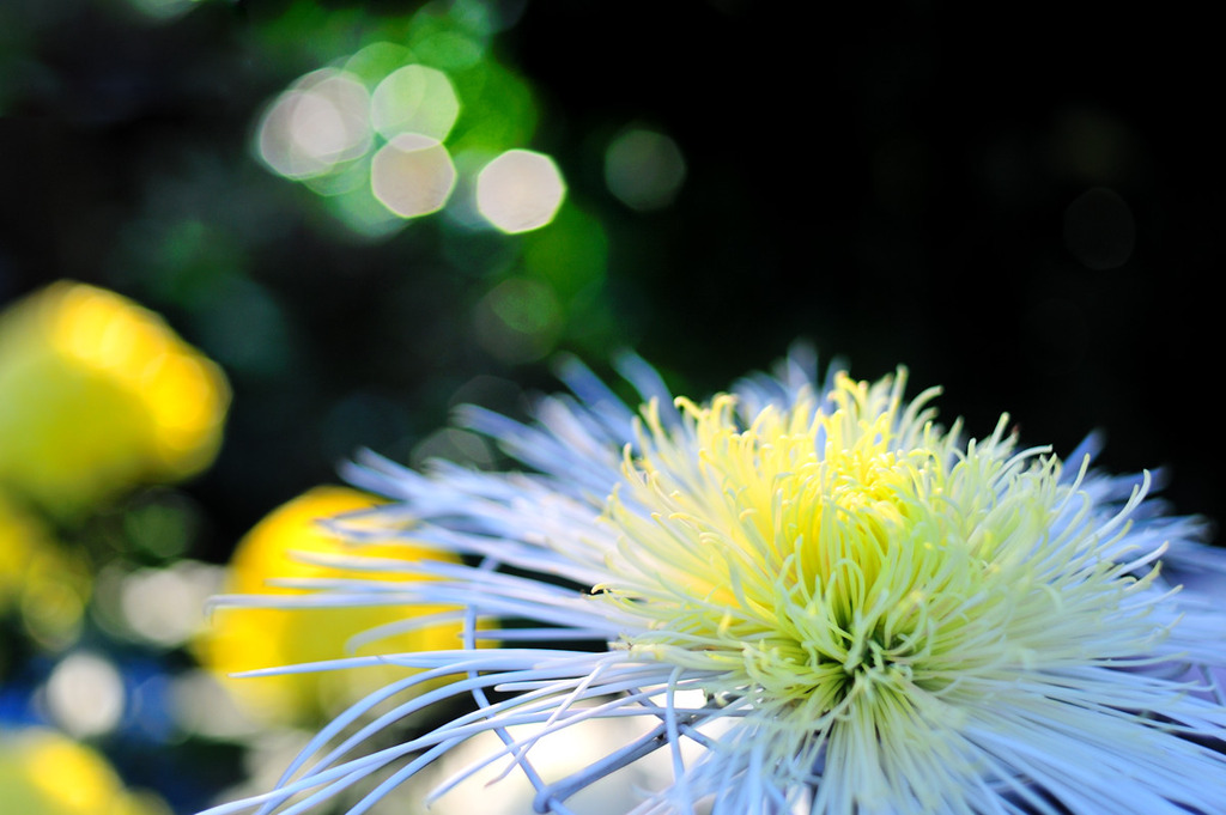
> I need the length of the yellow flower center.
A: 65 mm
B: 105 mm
A
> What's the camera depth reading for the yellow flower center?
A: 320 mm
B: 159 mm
B
